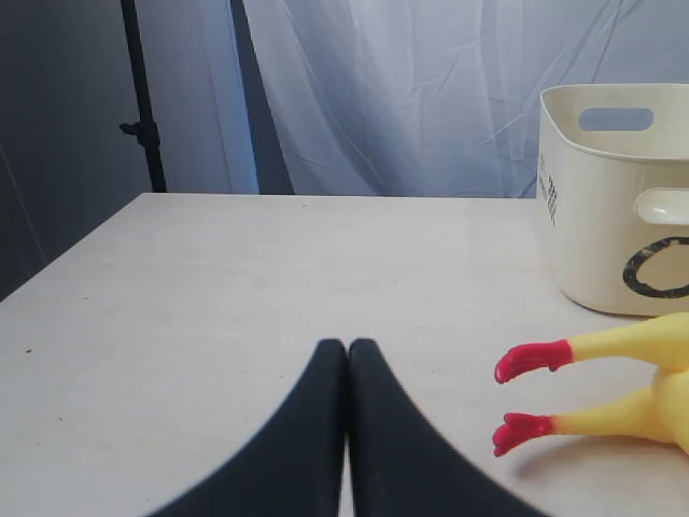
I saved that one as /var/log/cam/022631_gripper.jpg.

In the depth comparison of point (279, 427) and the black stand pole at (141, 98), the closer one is point (279, 427).
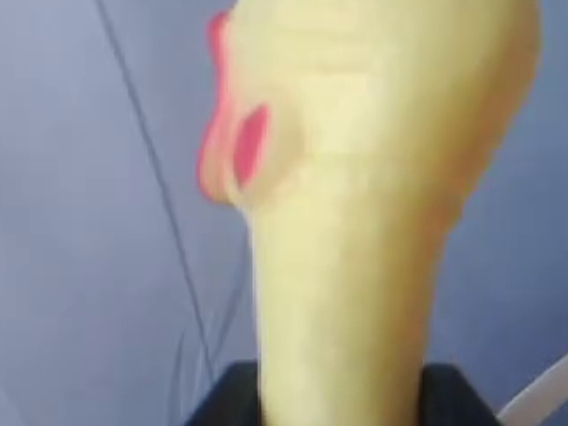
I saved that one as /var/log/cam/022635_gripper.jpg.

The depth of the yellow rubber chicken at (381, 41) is 4 inches.
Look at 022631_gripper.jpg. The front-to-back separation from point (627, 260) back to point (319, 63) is 17 inches.
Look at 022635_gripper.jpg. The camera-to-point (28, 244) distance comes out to 21 inches.
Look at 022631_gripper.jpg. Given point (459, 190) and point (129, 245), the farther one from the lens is point (459, 190).
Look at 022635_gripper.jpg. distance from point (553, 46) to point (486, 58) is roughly 26 inches
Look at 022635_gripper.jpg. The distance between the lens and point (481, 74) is 4 inches.
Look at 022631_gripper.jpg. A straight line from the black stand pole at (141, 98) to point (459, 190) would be 20 inches long.
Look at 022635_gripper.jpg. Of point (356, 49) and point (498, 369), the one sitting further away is point (498, 369).
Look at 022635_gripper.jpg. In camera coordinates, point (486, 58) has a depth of 4 inches.
